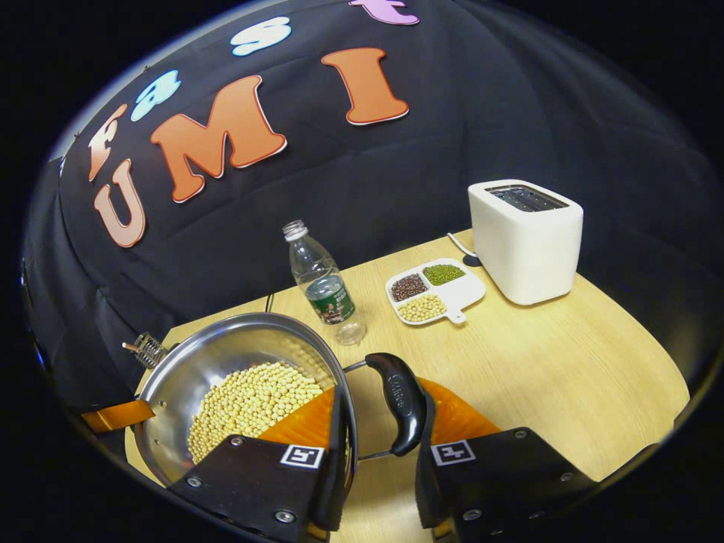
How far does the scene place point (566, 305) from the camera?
27.3cm

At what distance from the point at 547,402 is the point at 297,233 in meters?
0.387

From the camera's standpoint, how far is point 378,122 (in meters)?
0.514

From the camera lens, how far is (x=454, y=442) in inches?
2.54

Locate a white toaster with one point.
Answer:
(526,237)

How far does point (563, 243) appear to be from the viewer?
232 mm

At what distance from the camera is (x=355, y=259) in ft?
2.358

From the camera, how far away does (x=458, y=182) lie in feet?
2.066

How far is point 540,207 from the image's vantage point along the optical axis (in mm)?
259

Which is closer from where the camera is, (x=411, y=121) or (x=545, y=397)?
(x=545, y=397)

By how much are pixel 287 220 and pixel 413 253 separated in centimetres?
34.8

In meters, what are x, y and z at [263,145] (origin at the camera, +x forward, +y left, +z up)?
(0.493, 0.250, 0.358)

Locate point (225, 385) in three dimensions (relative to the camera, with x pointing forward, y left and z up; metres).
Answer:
(0.207, 0.152, -0.139)

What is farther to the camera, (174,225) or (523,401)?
(174,225)

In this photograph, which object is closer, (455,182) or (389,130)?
(389,130)

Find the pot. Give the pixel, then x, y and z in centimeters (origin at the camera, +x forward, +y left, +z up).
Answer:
(191,369), at (19.7, 19.2, -12.1)

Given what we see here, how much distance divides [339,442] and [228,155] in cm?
67.8

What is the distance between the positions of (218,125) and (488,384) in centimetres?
81.6

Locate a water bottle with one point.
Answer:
[323, 283]

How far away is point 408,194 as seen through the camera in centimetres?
63.4
